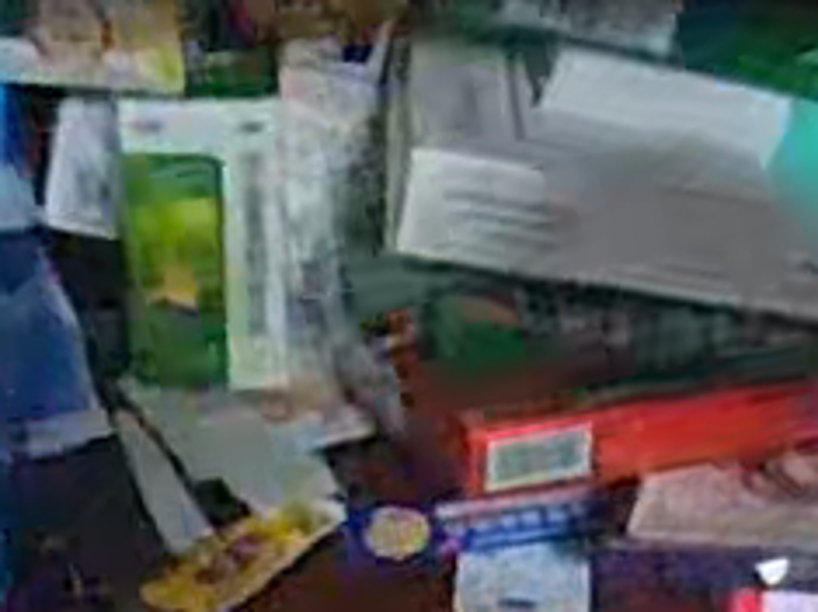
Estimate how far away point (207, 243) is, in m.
0.659
